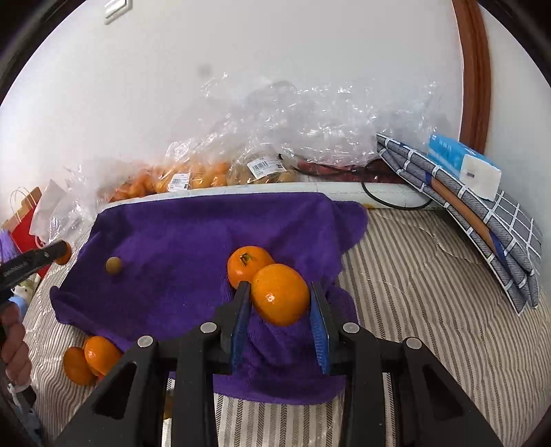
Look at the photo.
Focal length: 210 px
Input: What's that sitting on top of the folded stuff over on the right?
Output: A blue and white box
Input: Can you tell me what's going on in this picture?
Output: A dark two-fingered gripper is at an orange over a purple cloth on a striped cover, with more fruit, clear plastic bags and folded checked fabric around it.
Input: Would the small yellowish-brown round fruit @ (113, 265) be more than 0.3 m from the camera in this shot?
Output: No
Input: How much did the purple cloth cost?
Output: I can't tell what the purple cloth cost from a photo.
